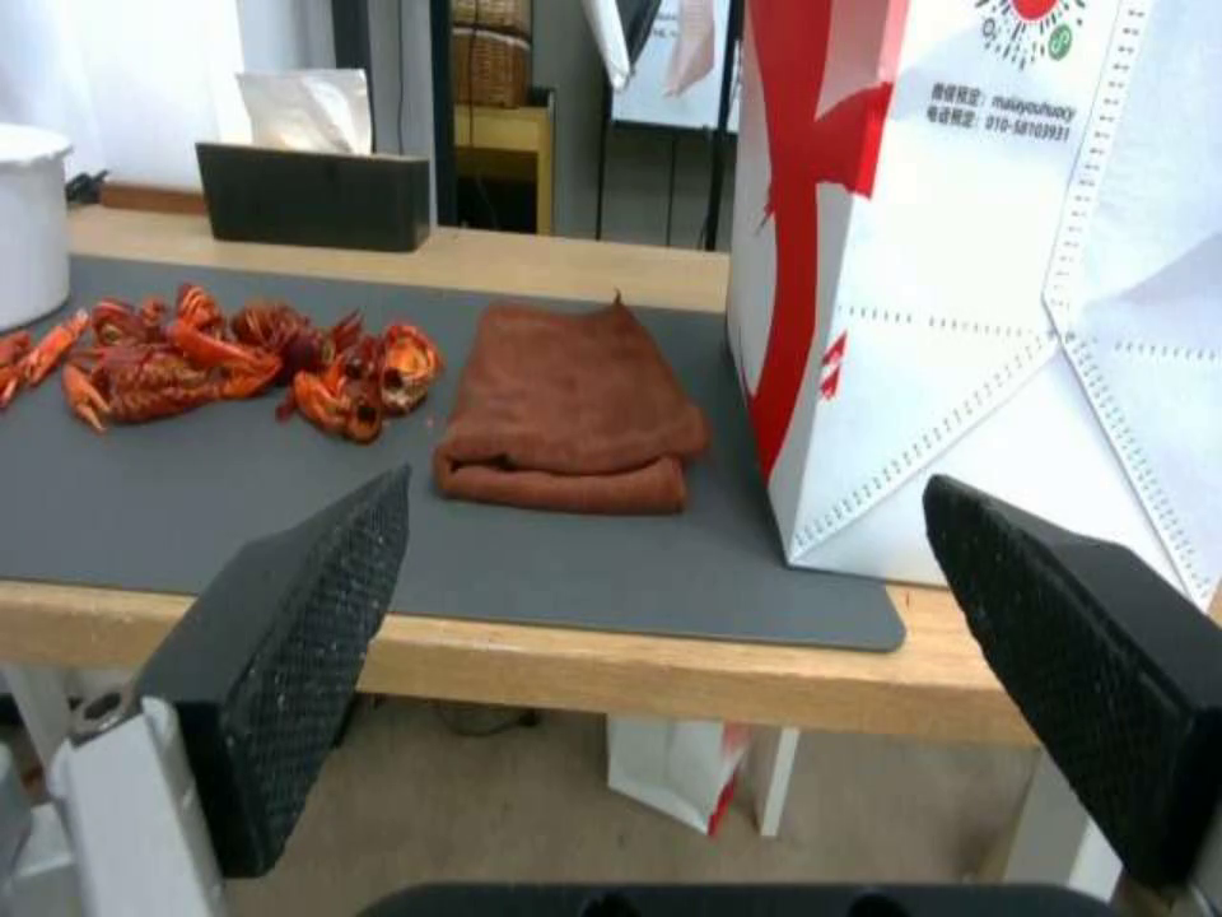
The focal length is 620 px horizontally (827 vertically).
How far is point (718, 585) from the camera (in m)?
0.29
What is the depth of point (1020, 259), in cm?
24.9
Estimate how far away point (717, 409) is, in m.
0.44
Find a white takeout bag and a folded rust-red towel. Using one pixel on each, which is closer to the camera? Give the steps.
White takeout bag: pixel (992, 279), depth: about 25.1 cm
Folded rust-red towel: pixel (574, 408), depth: about 38.7 cm
Compare the depths: 25.1 < 38.7
Answer: white takeout bag
